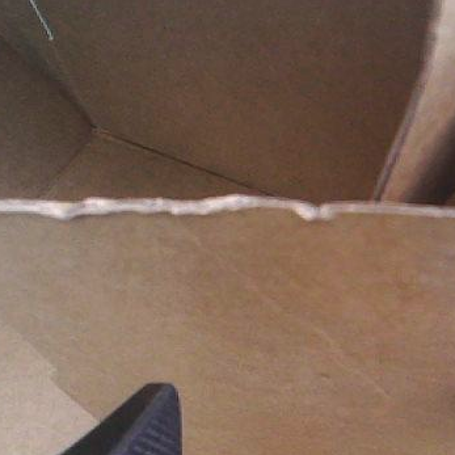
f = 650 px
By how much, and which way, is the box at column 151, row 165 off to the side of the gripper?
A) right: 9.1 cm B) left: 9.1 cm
B) left: 9.1 cm
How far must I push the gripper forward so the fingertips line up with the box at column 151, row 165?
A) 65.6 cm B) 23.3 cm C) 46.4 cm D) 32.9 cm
B) 23.3 cm
